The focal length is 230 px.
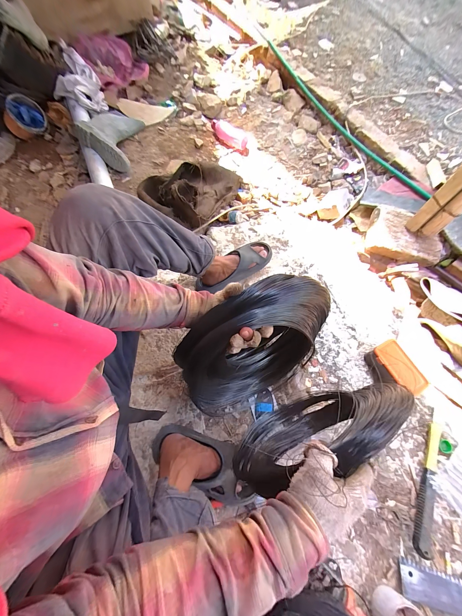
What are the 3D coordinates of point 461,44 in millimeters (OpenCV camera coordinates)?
(1221, -1394, 1194)

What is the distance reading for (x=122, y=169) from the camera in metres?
1.037

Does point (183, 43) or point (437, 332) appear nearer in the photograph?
point (437, 332)

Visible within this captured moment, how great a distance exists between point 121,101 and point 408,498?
1889 millimetres

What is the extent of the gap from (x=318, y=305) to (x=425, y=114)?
1327 mm

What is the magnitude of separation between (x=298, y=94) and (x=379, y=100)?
39.9 cm

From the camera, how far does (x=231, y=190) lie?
107.6cm

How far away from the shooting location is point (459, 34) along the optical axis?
122.7 cm

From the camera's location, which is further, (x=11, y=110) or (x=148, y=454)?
(x=11, y=110)

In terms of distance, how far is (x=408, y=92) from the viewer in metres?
1.116

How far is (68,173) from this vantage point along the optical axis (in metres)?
1.040

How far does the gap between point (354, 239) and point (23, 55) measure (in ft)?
5.237

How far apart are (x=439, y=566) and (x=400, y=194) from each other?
123.1cm

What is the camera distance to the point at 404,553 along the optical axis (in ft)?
1.600

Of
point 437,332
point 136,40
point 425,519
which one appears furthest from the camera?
point 136,40

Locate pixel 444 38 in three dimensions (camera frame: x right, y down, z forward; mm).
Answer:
(1149, -1447, 1210)

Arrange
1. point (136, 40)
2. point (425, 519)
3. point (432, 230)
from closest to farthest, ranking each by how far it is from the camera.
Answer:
point (425, 519)
point (432, 230)
point (136, 40)

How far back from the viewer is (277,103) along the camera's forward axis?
120.8cm

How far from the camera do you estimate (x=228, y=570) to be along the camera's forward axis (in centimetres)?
22.4

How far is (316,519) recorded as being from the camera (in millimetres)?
246

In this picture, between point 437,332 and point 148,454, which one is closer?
point 148,454

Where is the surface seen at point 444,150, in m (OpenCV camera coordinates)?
(0.955, -0.704, 1.009)

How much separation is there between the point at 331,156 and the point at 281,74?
51.9 cm
